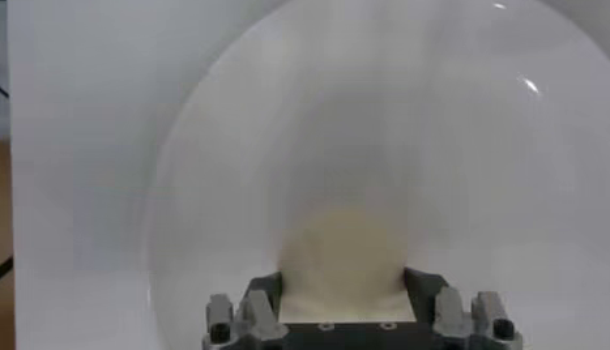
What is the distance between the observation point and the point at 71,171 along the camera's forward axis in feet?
0.838

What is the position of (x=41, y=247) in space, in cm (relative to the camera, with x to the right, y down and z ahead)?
(-15.3, 4.2, 25.5)

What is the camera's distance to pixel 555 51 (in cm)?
25.0

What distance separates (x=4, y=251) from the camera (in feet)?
3.146

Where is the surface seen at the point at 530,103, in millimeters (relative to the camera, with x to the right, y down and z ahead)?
(140, -44, 259)

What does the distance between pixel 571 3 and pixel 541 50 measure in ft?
0.173

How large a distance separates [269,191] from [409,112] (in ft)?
0.313

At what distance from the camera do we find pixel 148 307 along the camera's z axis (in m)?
0.245

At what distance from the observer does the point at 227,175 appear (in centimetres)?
24.7

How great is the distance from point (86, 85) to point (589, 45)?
29.5 centimetres

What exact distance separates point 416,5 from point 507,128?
9.4cm

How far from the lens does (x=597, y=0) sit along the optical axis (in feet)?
0.894

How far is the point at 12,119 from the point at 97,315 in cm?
12.3

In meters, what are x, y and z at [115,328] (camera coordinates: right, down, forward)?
(-0.113, 0.091, 0.259)

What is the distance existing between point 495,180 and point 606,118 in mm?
77

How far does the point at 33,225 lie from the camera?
255mm

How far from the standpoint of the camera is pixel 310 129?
0.252m

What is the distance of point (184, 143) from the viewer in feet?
0.777
